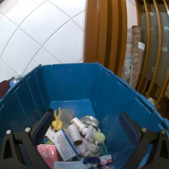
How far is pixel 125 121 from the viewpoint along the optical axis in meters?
0.082

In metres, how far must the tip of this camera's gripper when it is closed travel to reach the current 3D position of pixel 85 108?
0.445

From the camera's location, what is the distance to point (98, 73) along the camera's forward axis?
466mm

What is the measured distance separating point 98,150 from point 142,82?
1.239 metres

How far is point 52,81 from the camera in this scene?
54.5 centimetres

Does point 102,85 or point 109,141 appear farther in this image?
point 102,85

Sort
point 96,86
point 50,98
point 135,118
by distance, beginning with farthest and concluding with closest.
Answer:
1. point 50,98
2. point 96,86
3. point 135,118

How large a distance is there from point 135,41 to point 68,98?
1037 mm

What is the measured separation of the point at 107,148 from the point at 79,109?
1.070ft

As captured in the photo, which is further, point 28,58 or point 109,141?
point 28,58

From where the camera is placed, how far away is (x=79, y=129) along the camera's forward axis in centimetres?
34.7

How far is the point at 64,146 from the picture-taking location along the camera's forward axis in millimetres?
223

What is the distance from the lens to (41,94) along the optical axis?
0.443 m

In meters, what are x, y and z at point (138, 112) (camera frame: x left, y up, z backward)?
(-0.142, -0.070, -0.166)

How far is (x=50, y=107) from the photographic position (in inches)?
21.43

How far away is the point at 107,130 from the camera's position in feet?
1.008

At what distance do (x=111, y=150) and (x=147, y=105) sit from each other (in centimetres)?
25.5

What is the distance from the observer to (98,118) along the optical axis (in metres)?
0.429

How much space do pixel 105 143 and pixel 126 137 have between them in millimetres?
172

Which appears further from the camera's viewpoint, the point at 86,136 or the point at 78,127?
the point at 78,127

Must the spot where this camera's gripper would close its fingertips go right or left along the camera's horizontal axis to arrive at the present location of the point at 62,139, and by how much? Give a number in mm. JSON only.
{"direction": "left", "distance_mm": 90}

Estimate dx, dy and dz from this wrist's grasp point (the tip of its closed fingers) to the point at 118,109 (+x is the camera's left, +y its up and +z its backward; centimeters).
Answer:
(-11.7, -4.4, -13.2)

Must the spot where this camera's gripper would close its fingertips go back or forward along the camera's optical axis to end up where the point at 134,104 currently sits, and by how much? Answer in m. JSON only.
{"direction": "forward", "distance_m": 0.059}

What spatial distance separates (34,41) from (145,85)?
1.653m

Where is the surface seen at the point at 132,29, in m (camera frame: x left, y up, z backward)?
(-0.635, 0.758, -0.742)

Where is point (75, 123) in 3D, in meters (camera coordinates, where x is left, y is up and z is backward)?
(0.045, -0.199, -0.371)

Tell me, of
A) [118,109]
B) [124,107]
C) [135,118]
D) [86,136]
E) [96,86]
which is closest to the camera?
[135,118]
